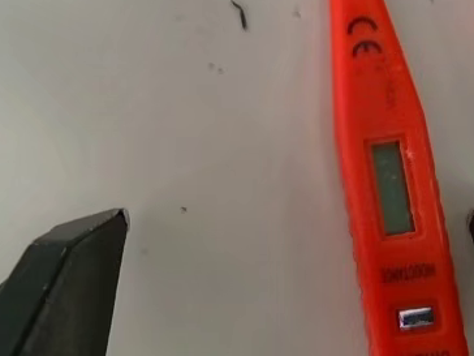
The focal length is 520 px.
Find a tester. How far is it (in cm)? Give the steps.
Location: (390, 187)
Endpoints: (341, 172), (431, 156)
Size in pixels = sqrt((431 - 341)^2 + (172 - 156)^2) = 91 px
Real size: about 1.7 cm
Distance from the camera = focal length * real size / size in pixels = 520 * 1.7 / 91 = 9.7 cm
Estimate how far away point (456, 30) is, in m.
0.102
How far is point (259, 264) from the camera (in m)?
0.101
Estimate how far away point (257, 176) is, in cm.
10.2
